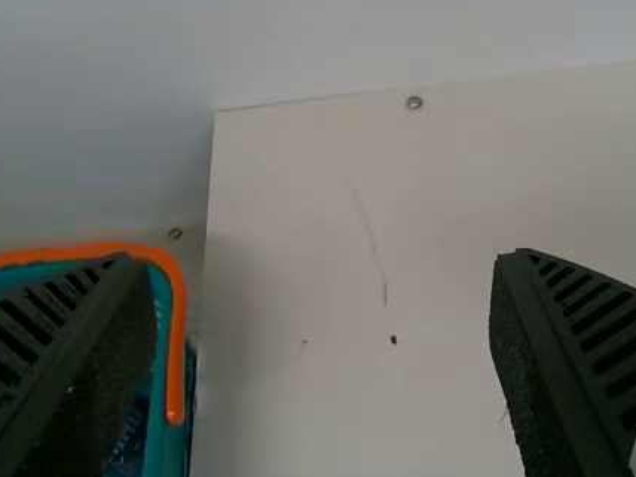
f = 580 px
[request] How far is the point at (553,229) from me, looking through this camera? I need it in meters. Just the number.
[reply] 0.400
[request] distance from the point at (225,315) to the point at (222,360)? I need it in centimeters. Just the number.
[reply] 3.2
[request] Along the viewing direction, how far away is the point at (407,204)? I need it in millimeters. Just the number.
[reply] 430
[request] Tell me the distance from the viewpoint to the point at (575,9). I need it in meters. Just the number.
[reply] 0.428
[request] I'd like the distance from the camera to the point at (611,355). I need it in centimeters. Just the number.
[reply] 8.4
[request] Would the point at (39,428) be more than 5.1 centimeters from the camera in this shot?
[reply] Yes.
